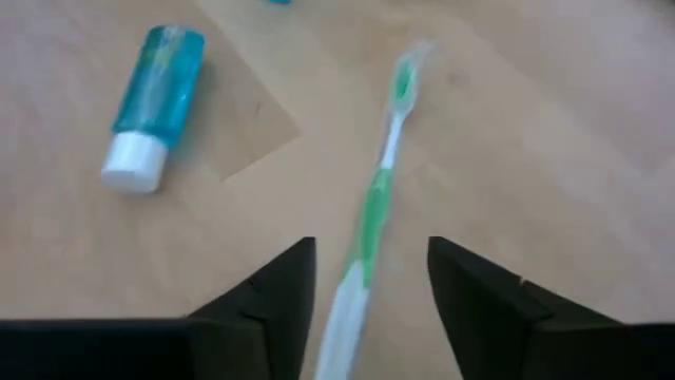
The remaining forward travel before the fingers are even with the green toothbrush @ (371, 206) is 2.2 inches.
